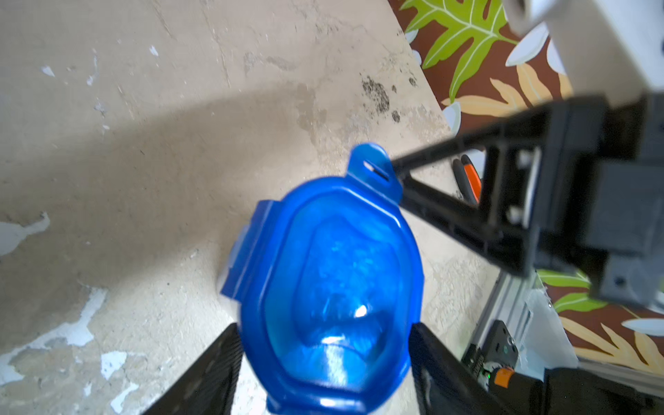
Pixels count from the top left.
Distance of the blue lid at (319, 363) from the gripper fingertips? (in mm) 12 millimeters
